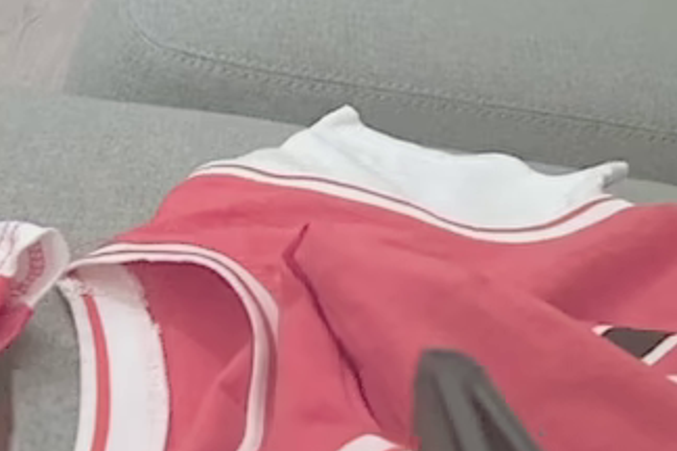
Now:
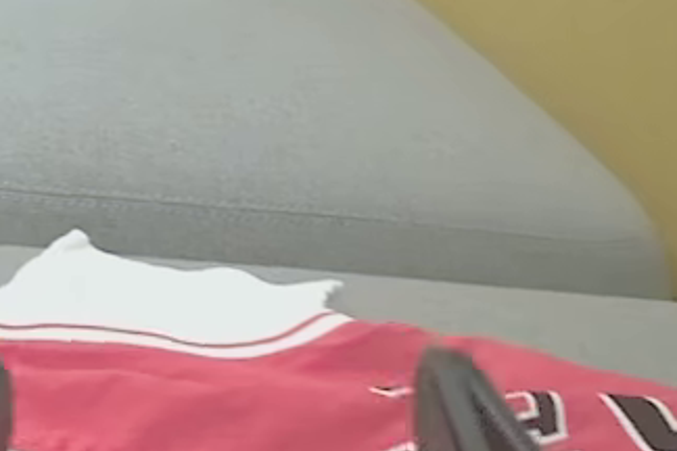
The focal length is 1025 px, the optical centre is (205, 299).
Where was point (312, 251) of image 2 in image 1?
[565, 153]
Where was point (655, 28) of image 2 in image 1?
out of view
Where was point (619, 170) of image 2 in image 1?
out of view
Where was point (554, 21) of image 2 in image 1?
out of view
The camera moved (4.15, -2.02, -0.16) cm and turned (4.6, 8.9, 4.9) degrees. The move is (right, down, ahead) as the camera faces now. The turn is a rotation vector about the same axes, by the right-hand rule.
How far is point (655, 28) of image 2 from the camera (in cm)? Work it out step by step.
Match in image 1: out of view, so can't triangulate
Estimated depth ≈ 80.7 cm
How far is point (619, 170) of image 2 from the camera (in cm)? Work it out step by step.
Match in image 1: out of view, so can't triangulate
Estimated depth ≈ 82.9 cm
